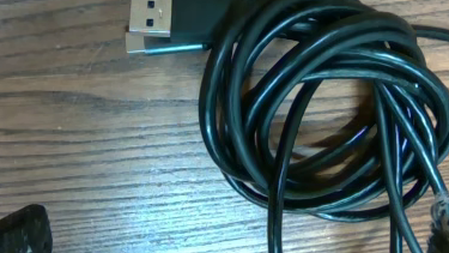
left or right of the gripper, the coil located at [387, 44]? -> right
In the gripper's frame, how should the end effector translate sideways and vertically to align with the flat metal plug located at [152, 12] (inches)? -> 1.1 in left; 1.7 in up
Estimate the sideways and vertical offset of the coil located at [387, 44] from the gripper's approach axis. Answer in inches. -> 1.9 in right; 1.2 in up
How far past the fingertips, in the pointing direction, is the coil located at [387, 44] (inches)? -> 2.1 in
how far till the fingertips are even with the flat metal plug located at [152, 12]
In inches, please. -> 1.8 in
